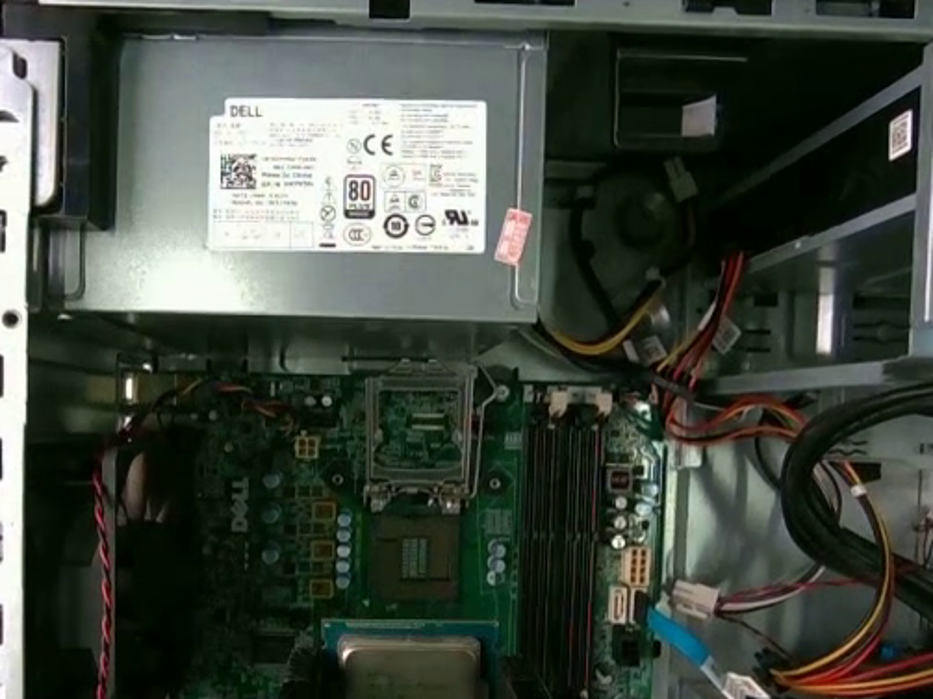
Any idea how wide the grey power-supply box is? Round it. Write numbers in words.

Eight centimetres

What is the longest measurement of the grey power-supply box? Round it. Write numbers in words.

Twelve centimetres

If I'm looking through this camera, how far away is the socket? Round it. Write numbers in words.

Thirty-five centimetres

